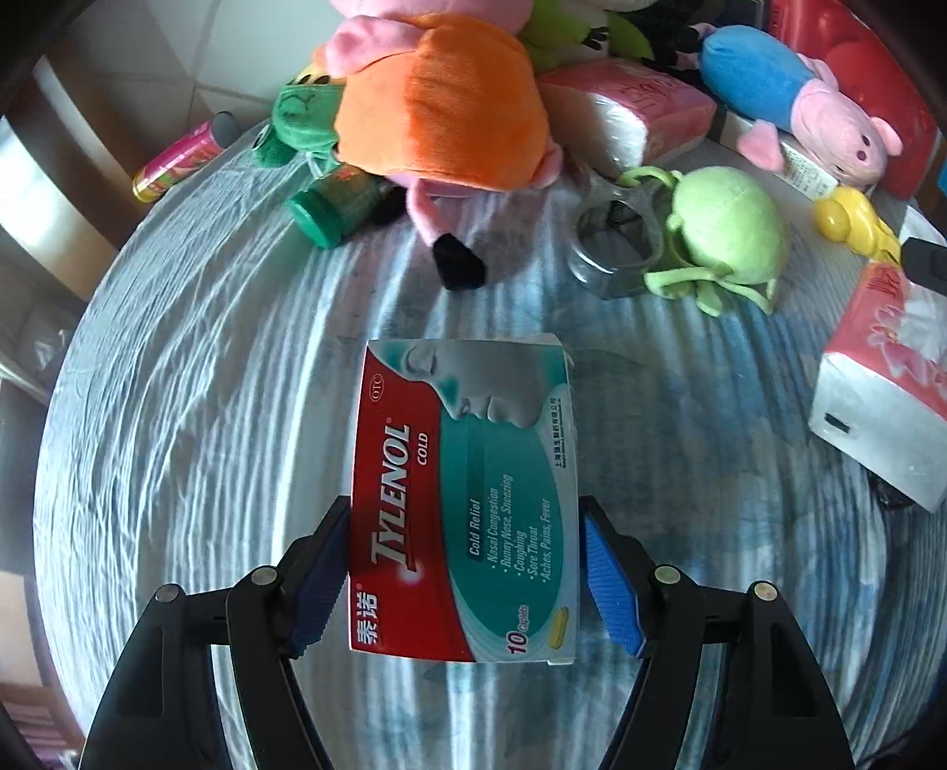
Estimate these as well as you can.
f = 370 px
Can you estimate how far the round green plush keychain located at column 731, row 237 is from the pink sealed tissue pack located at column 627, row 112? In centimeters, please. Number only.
8.7

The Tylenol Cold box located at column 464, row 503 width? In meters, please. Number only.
0.066

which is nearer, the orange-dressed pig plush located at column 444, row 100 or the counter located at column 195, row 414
orange-dressed pig plush

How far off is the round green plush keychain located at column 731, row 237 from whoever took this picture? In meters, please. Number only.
0.114

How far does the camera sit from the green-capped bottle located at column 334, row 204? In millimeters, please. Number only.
163

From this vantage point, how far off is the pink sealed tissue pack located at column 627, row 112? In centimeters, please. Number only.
13.1

